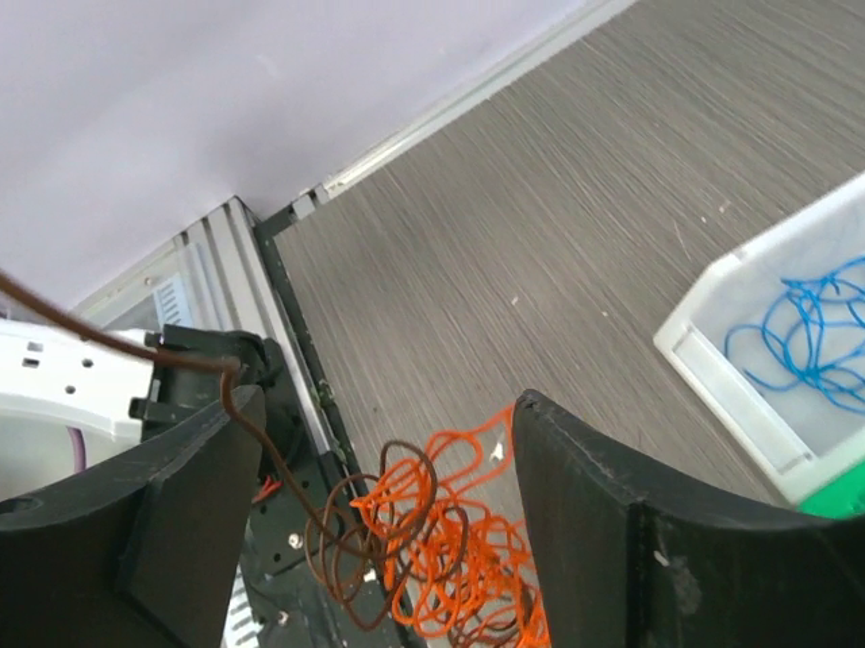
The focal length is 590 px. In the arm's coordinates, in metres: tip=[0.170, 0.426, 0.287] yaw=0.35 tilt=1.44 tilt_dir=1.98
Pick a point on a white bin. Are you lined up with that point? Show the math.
White bin: pixel (787, 438)
Where the gripper would land if lowered straight down: (555, 572)
Offset right in the image ≈ 0.137 m
Offset up in the image ≈ 0.050 m
Image right, in the arm's axes = (cos(yaw), sin(yaw)) = (cos(0.35), sin(0.35)) = (0.939, 0.343)
Image up, in the arm's axes = (-sin(yaw), cos(yaw)) = (-0.343, 0.939)
Move = offset right * image right + offset up * image up = 0.137 * (0.939, 0.343) + 0.050 * (-0.343, 0.939) = (0.111, 0.094) m
Target = tip + move = (0.170, 0.426) + (0.111, 0.094) = (0.281, 0.520) m
Distance to move = sqrt(0.111^2 + 0.094^2) = 0.145 m
Lined up (within 0.02 m)? 0.145 >= 0.02, so no
